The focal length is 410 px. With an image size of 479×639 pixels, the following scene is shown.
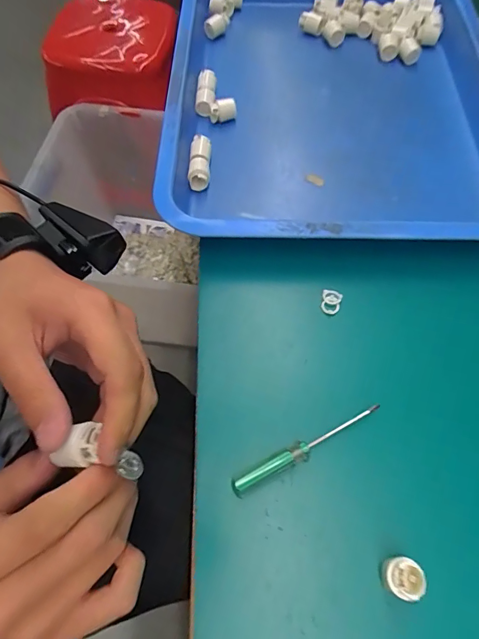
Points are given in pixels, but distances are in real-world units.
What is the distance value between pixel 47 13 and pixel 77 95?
63.9cm

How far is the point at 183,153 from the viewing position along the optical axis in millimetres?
406

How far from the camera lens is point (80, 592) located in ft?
0.678

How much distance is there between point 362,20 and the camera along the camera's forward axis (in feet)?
1.651

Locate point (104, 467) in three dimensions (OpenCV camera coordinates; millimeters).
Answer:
(-65, 71, 199)

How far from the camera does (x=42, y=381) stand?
0.205 m

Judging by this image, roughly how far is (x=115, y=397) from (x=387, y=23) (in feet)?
1.804

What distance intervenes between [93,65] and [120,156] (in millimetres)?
212

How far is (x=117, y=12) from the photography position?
44.72 inches

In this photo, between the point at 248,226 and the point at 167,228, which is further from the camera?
the point at 167,228

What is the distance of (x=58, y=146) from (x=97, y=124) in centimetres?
13.4

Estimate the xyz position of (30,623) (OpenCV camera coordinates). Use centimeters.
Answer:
(-9.7, 14.2, 19.3)

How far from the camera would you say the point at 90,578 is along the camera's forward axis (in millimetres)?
208

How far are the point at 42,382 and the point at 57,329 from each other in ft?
0.091

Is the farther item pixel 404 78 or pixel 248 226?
pixel 404 78

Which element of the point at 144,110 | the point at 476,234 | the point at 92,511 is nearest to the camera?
the point at 92,511

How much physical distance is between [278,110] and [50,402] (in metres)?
0.481

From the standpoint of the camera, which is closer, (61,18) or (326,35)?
(326,35)

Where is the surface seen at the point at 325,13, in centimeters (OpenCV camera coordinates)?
(10.7, -38.0, 51.4)

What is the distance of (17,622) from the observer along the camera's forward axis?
0.189 meters

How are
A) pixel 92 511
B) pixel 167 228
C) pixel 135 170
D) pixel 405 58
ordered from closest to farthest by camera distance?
pixel 92 511
pixel 405 58
pixel 135 170
pixel 167 228

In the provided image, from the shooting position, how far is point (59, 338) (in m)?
0.219

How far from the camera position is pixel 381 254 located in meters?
0.373
